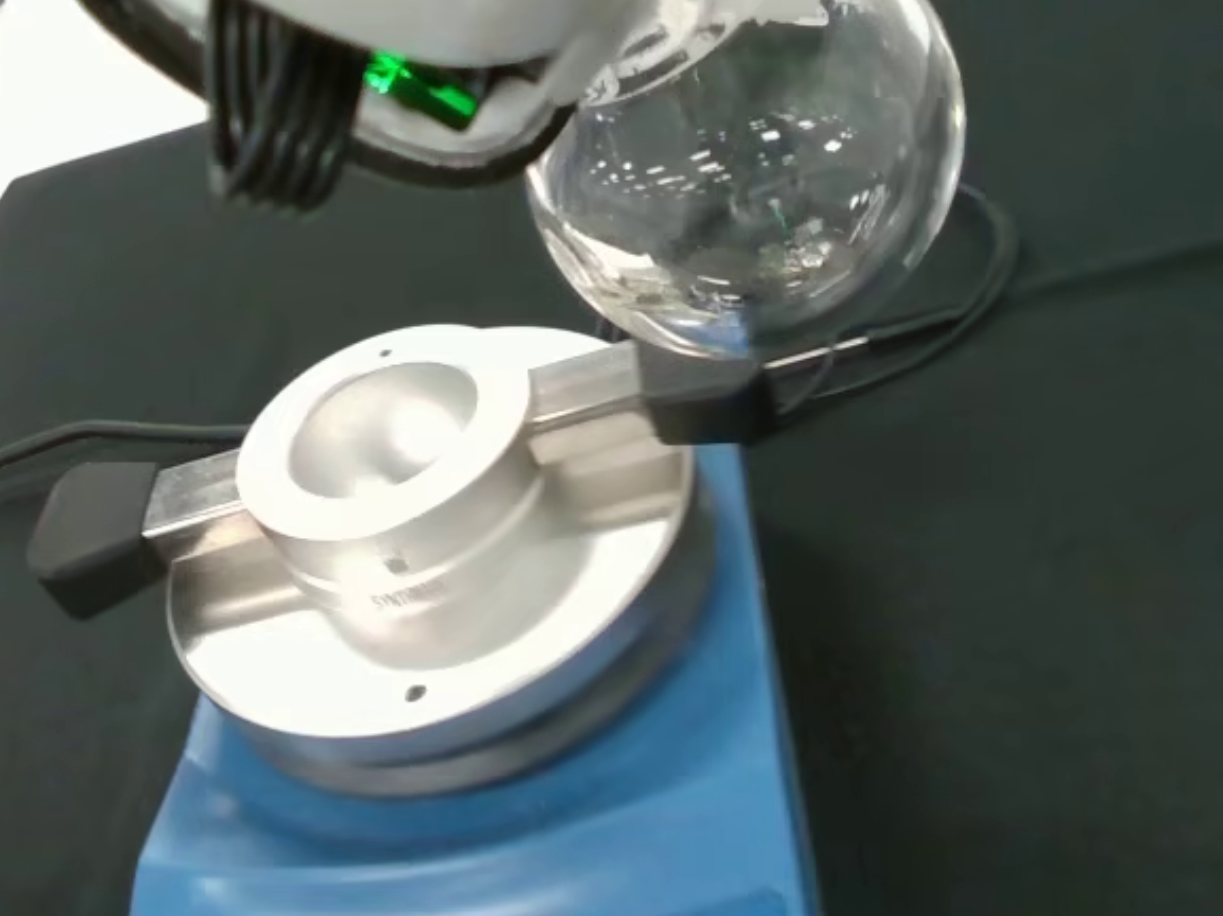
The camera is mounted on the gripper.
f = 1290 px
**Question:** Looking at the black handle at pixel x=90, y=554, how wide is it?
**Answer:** It measures about 29 mm.

